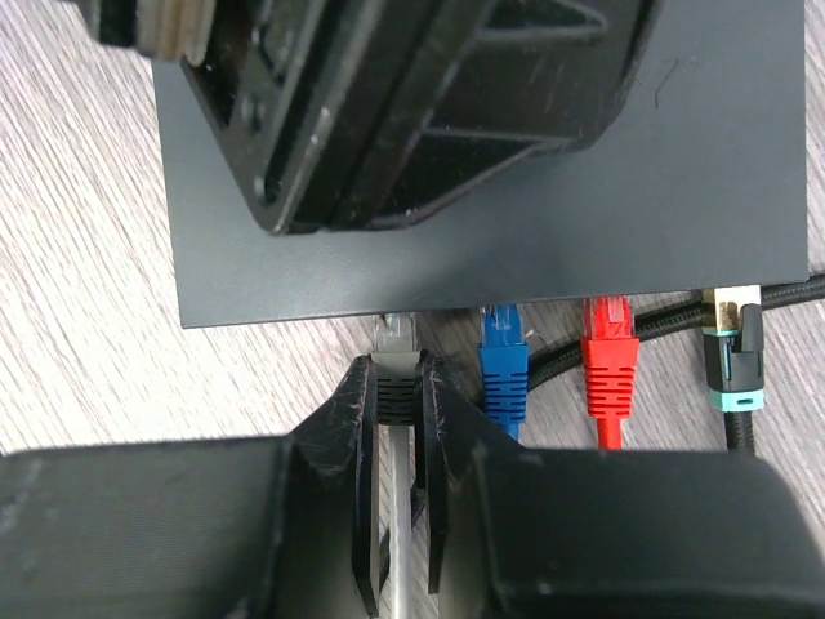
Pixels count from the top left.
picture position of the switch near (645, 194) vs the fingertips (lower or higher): higher
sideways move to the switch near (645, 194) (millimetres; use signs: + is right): 59
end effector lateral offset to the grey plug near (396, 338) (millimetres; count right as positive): -2
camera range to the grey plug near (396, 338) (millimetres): 136
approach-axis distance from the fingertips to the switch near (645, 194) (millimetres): 18
